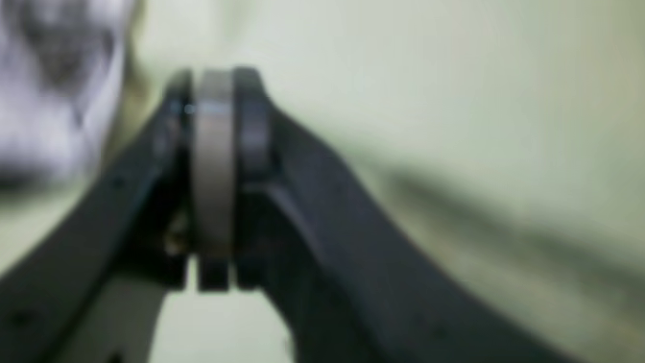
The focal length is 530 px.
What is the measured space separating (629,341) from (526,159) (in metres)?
0.075

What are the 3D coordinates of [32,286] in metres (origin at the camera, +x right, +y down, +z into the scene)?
(-0.034, 0.013, 0.058)

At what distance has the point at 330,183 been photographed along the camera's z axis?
0.082 meters

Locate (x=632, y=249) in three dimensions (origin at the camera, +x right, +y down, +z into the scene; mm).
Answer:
(118, 25, 234)

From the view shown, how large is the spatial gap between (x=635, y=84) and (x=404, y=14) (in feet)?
0.336

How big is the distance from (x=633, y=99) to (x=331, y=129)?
13.0 centimetres

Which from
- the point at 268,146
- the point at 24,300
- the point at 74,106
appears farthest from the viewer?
the point at 74,106

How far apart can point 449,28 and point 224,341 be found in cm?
16.7

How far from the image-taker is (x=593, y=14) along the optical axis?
259 mm

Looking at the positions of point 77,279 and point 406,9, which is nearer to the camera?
point 77,279

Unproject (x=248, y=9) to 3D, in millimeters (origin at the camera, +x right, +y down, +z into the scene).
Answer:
(-34, -79, 232)

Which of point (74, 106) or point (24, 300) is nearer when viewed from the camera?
point (24, 300)

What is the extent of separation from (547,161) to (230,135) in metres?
0.185

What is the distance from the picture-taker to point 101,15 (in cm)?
21.6

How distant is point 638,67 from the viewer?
0.836 feet

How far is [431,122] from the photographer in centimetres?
23.5

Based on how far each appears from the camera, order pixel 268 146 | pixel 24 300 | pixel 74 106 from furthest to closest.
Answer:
pixel 74 106 → pixel 268 146 → pixel 24 300

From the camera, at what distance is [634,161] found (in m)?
0.243

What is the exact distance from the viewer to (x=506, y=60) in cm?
24.7

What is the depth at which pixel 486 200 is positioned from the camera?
0.757 feet

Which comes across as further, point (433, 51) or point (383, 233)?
point (433, 51)

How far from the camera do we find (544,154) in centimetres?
23.9

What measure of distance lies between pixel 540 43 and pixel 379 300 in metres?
0.221
